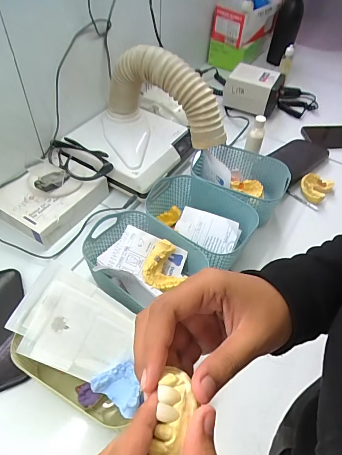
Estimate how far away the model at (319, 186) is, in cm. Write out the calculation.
Edges: (302, 178), (332, 191)
Real span ≈ 6.5 cm
Apparent span = √((332 - 302)² + (191 - 178)²) = 33 px
Focal length ≈ 320 px
Distance from the camera = focal length · real span / apparent span = 320 · 6.5 / 33 = 63.0 cm
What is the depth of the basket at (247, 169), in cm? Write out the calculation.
Edges: (197, 152), (273, 211)
Real span ≈ 17.8 cm
Apparent span = √((273 - 197)² + (211 - 152)²) = 96 px
Distance from the camera = focal length · real span / apparent span = 320 · 17.8 / 96 = 59.3 cm
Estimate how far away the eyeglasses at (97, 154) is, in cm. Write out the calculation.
Edges: (48, 147), (110, 172)
Real span ≈ 12.0 cm
Apparent span = √((110 - 48)² + (172 - 147)²) = 67 px
Distance from the camera = focal length · real span / apparent span = 320 · 12.0 / 67 = 57.3 cm
